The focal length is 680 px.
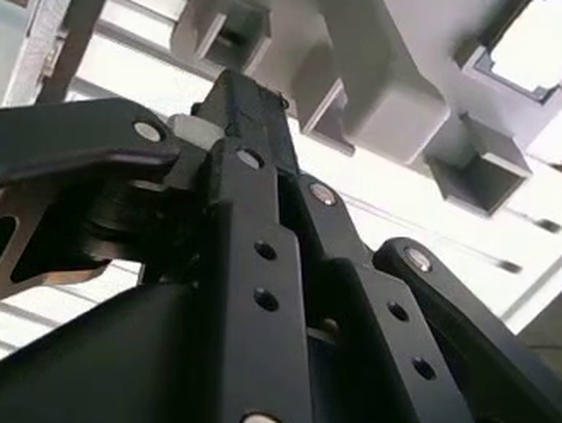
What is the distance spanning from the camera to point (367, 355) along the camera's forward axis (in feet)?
0.30

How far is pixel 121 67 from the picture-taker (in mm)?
375

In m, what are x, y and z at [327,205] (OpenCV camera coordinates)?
(0.008, -0.001, 0.125)

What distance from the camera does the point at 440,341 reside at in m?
0.11

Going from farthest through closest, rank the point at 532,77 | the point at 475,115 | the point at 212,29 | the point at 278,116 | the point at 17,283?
the point at 475,115
the point at 532,77
the point at 212,29
the point at 278,116
the point at 17,283

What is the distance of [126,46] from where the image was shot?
36.8cm

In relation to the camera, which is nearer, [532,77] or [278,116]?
[278,116]

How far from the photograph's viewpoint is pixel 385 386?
8.4 cm

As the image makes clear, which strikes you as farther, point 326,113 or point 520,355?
point 326,113

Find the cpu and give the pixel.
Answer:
(544,41)

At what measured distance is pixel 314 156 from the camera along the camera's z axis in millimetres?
420

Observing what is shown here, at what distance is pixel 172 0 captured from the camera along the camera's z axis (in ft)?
1.16

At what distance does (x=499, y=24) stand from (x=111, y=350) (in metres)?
0.34

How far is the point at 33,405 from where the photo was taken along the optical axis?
0.06 meters

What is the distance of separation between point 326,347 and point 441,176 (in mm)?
329

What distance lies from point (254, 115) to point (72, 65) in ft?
0.78

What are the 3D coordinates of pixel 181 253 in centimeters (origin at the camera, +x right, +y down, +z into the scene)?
(-1.6, 0.7, 10.9)

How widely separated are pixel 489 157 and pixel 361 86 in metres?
0.15
